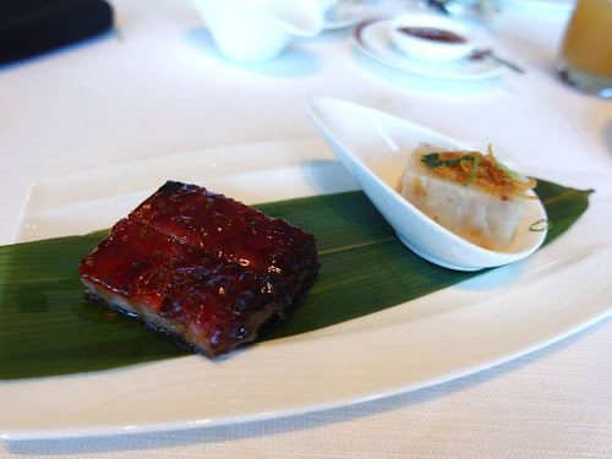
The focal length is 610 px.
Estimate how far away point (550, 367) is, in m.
0.24
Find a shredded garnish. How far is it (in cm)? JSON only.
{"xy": [480, 171], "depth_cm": 28.4}
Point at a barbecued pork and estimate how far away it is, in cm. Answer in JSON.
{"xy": [202, 267], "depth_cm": 24.0}
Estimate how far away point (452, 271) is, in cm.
27.6
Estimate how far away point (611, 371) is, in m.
0.24
